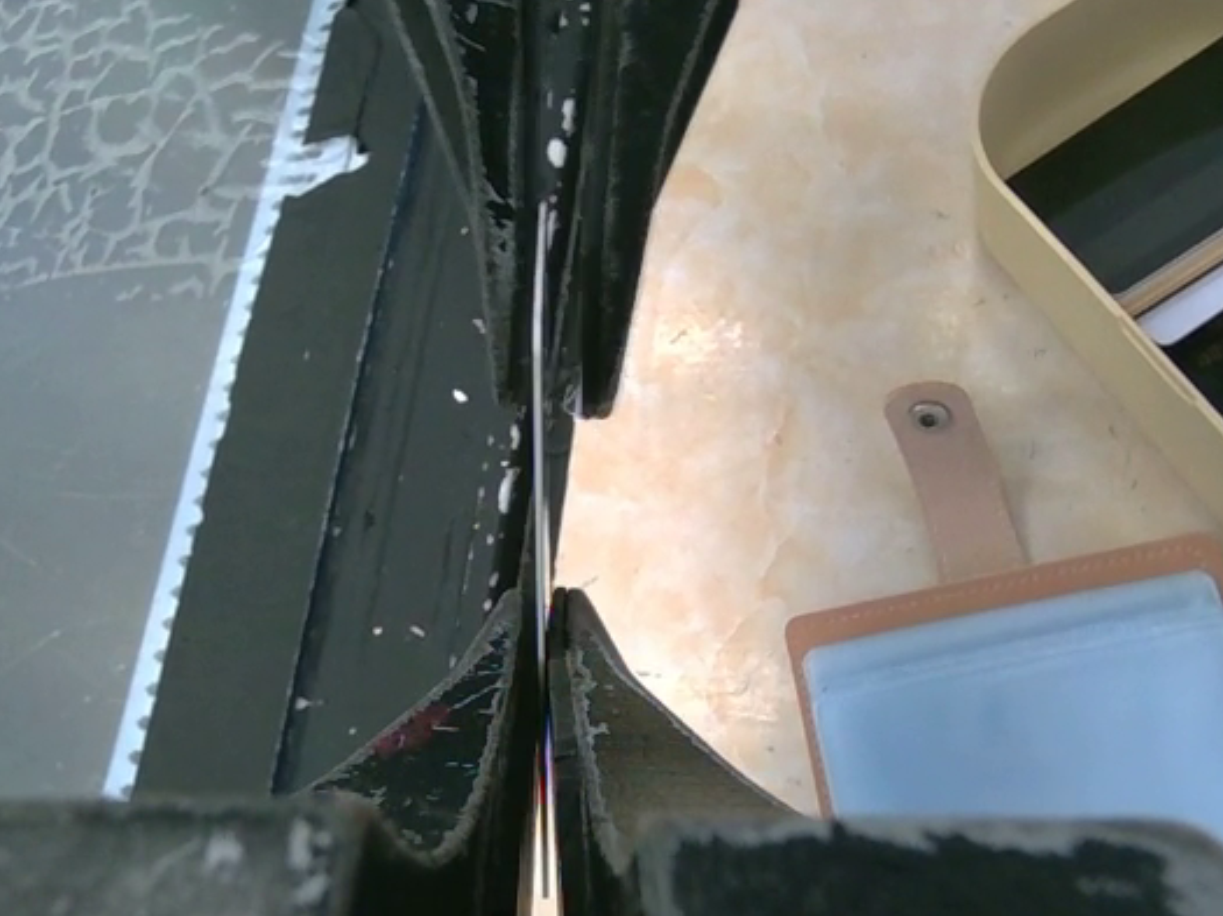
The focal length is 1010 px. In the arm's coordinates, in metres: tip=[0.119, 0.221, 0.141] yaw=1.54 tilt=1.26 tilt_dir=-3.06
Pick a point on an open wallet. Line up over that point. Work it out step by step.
Open wallet: at (1054, 714)
Where the gripper would land: (720, 728)
Offset right in the image ≈ 0.080 m
Offset up in the image ≈ -0.003 m
Image right, in the arm's axes = (cos(yaw), sin(yaw)) = (cos(1.54), sin(1.54)) = (0.031, 1.000)
Image up, in the arm's axes = (-sin(yaw), cos(yaw)) = (-1.000, 0.031)
Move = offset right × image right + offset up × image up = 0.080 × (0.031, 1.000) + (-0.003) × (-1.000, 0.031) = (0.005, 0.080) m
Goal = tip + move = (0.119, 0.221) + (0.005, 0.080) = (0.124, 0.301) m
Distance to move = √(0.005² + 0.080²) = 0.080 m
Lined up already (within 0.02 m)? 0.080 ≥ 0.02, so no
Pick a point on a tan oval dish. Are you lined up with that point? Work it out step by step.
Tan oval dish: at (1002, 143)
Where the gripper would land: (720, 728)
Offset right in the image ≈ 0.090 m
Offset up in the image ≈ 0.148 m
Image right, in the arm's axes = (cos(yaw), sin(yaw)) = (cos(1.54), sin(1.54)) = (0.031, 1.000)
Image up, in the arm's axes = (-sin(yaw), cos(yaw)) = (-1.000, 0.031)
Move = offset right × image right + offset up × image up = 0.090 × (0.031, 1.000) + 0.148 × (-1.000, 0.031) = (-0.145, 0.095) m
Goal = tip + move = (0.119, 0.221) + (-0.145, 0.095) = (-0.026, 0.316) m
Distance to move = √((-0.145)² + 0.095²) = 0.173 m
Lined up (within 0.02 m)? 0.173 ≥ 0.02, so no
